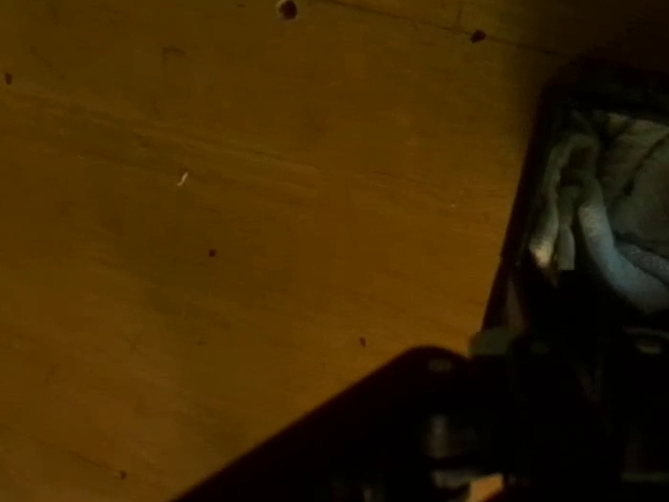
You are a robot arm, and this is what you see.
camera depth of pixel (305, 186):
355 mm.
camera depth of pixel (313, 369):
388 mm.
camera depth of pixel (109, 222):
410 mm.
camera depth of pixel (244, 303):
392 mm.
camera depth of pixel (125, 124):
384 mm.
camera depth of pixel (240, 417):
419 mm.
